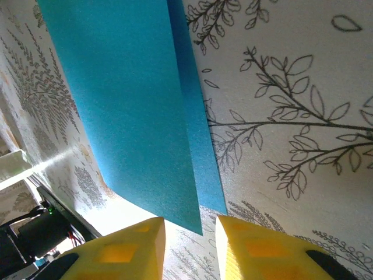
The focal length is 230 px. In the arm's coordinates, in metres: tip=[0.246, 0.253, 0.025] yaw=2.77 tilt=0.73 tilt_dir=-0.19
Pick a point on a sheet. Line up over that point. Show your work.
Sheet: at (128, 99)
Spot straight below the gripper: (212, 204)
Offset right in the picture ≈ -0.047 m
Offset up in the picture ≈ 0.041 m
Picture right, in the arm's axes = (cos(yaw), sin(yaw)) = (cos(2.77), sin(2.77)) = (-0.932, 0.363)
Picture up, in the arm's axes = (-sin(yaw), cos(yaw)) = (-0.363, -0.932)
Move = offset right × picture right + offset up × picture up = -0.047 × (-0.932, 0.363) + 0.041 × (-0.363, -0.932) = (0.029, -0.055) m
Goal = tip + move = (0.246, 0.253) + (0.029, -0.055) = (0.275, 0.198) m
Length of the move = √(0.029² + (-0.055)²) = 0.062 m
Lined up before the move (within 0.02 m)? 0.062 ≥ 0.02, so no
